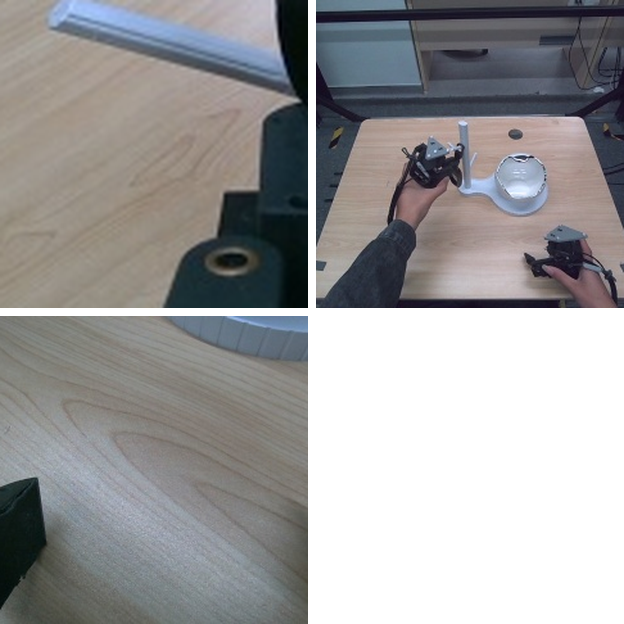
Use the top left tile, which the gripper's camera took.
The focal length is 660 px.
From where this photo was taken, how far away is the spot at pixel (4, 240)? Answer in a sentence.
The estimated depth of the spot at pixel (4, 240) from the camera is 0.300 meters.
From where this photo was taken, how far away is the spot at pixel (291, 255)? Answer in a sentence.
The estimated depth of the spot at pixel (291, 255) from the camera is 0.078 meters.
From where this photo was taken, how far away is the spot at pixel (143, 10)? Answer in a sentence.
The estimated depth of the spot at pixel (143, 10) from the camera is 0.366 meters.
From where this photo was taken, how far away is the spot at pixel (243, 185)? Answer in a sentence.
The estimated depth of the spot at pixel (243, 185) from the camera is 0.285 meters.
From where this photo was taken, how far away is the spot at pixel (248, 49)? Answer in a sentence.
The estimated depth of the spot at pixel (248, 49) from the camera is 0.126 meters.
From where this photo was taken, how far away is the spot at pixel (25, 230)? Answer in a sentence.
The estimated depth of the spot at pixel (25, 230) from the camera is 0.300 meters.
